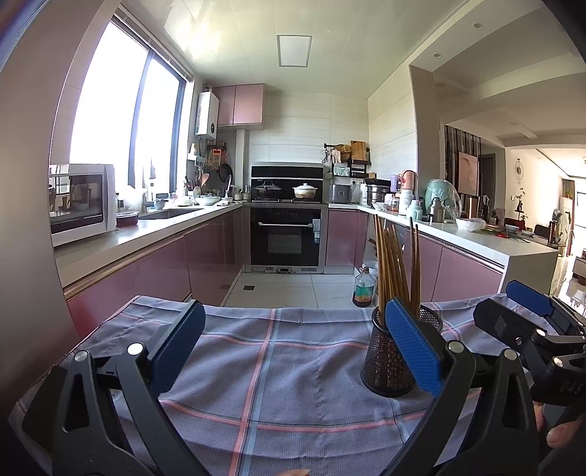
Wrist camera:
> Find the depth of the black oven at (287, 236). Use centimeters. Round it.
roughly 241 cm
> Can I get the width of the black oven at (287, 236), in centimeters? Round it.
roughly 77 cm
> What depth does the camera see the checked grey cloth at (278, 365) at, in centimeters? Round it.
roughly 27 cm
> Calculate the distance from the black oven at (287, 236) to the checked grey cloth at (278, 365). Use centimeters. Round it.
roughly 215 cm
